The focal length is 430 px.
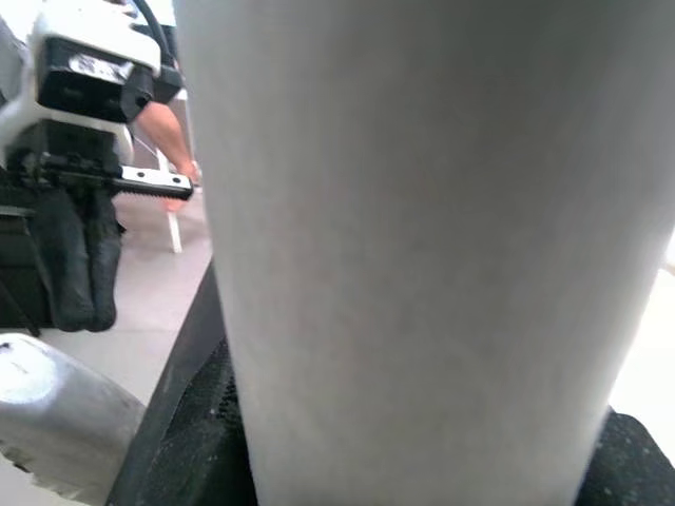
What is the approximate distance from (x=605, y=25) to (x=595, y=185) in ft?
0.048

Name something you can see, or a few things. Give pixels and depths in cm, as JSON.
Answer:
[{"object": "leg", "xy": [423, 242], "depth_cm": 4.4}]

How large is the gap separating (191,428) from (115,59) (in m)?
0.171

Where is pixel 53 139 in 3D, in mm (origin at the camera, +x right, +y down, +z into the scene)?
(-126, -48, 190)

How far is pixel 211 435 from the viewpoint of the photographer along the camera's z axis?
60mm

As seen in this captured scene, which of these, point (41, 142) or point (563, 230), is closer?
point (563, 230)

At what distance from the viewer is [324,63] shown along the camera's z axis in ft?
0.134

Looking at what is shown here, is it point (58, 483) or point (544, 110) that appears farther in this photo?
point (58, 483)

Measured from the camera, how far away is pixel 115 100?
7.33 inches

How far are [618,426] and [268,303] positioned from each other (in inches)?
2.33

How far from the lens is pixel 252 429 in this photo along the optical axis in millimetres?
60

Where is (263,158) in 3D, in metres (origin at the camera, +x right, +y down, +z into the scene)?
(-0.008, -0.010, 0.047)

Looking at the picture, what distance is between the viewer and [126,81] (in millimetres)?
178

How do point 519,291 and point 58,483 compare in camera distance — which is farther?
point 58,483

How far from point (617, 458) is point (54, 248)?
0.210 meters

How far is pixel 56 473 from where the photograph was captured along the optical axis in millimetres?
378

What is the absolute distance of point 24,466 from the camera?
37.0 cm

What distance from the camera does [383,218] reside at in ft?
0.145
